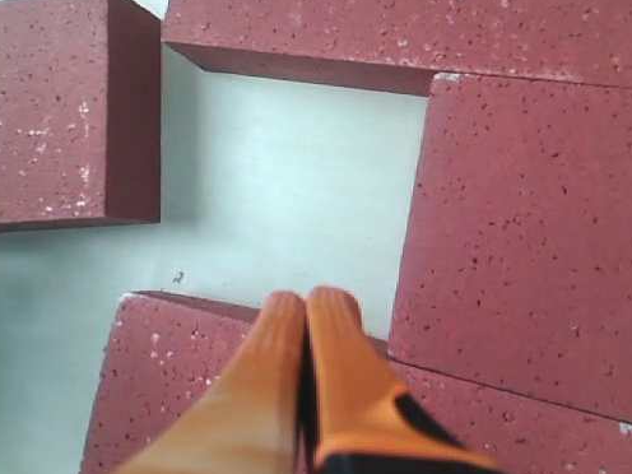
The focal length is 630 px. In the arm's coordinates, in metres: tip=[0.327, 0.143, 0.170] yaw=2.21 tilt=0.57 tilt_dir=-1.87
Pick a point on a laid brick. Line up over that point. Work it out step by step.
Laid brick: pixel (568, 249)
Going straight down, the gripper lands at: (425, 282)
Error right in the image ≈ 0.052 m
Error up in the image ≈ 0.015 m
Image right, in the arm's axes = (cos(yaw), sin(yaw)) = (cos(2.21), sin(2.21)) = (-0.597, 0.803)
Image up, in the arm's axes = (-sin(yaw), cos(yaw)) = (-0.803, -0.597)
Move = error right * image right + error up * image up = 0.052 * (-0.597, 0.803) + 0.015 * (-0.803, -0.597) = (-0.043, 0.033) m
New position = tip + move = (0.327, 0.143) + (-0.043, 0.033) = (0.284, 0.176) m
Length of the move = sqrt((-0.043)^2 + 0.033^2) = 0.054 m
Lined up before the move (within 0.02 m)? 0.054 >= 0.02, so no
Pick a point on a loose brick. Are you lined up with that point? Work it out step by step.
Loose brick: pixel (22, 107)
Going straight down, the gripper lands at: (425, 282)
Error right in the image ≈ -0.204 m
Error up in the image ≈ 0.078 m
Image right, in the arm's axes = (cos(yaw), sin(yaw)) = (cos(2.21), sin(2.21)) = (-0.597, 0.803)
Image up, in the arm's axes = (-sin(yaw), cos(yaw)) = (-0.803, -0.597)
Move = error right * image right + error up * image up = -0.204 * (-0.597, 0.803) + 0.078 * (-0.803, -0.597) = (0.059, -0.210) m
New position = tip + move = (0.327, 0.143) + (0.059, -0.210) = (0.386, -0.067) m
Length of the move = sqrt(0.059^2 + (-0.210)^2) = 0.218 m
Lined up (within 0.02 m)? 0.218 >= 0.02, so no
